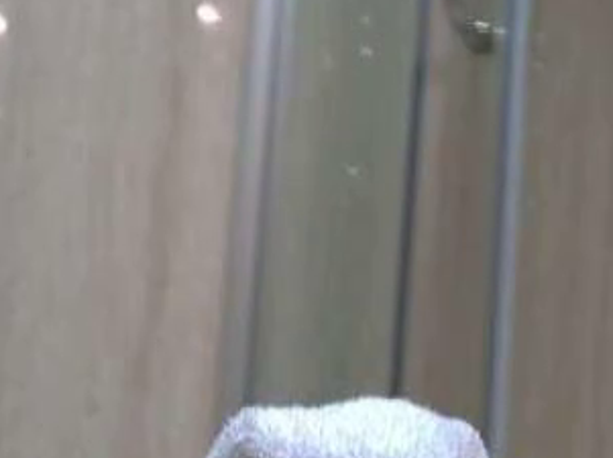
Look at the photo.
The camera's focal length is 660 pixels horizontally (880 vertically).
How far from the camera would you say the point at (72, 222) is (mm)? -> Around 813 millimetres.
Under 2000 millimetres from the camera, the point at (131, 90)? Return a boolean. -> True
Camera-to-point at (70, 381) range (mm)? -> Around 794 millimetres.
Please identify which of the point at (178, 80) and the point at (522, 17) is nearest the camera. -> The point at (522, 17).
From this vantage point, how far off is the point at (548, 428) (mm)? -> Around 1001 millimetres.
